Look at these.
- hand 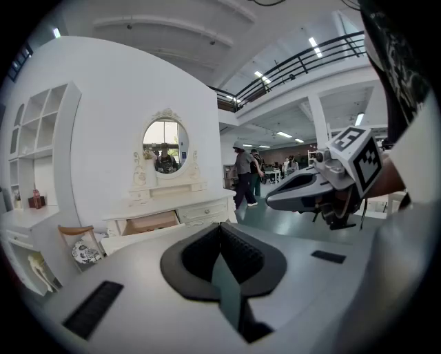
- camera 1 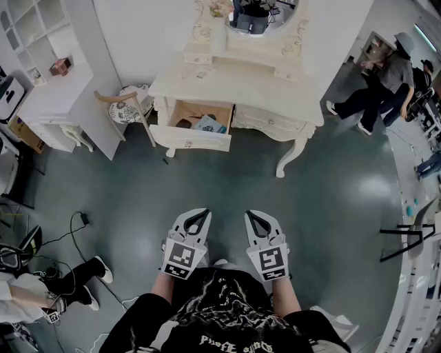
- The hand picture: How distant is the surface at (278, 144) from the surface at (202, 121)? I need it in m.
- About 6.57 meters.
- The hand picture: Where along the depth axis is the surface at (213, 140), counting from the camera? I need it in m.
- About 1.23 meters.
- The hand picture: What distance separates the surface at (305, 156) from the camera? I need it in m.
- About 5.27 meters.
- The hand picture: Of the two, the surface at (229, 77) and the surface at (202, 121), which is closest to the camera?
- The surface at (202, 121).
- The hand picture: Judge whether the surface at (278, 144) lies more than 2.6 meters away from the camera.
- Yep.
